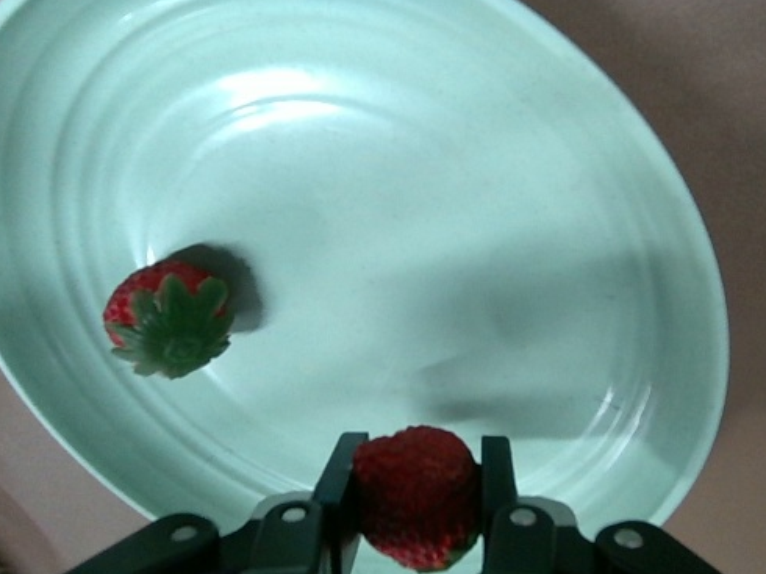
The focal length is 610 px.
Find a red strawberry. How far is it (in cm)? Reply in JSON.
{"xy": [416, 474], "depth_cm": 13.8}
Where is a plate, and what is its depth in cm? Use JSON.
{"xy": [291, 93], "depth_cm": 14.1}
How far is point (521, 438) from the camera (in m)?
0.176
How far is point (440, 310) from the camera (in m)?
0.162
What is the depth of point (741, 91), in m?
0.125
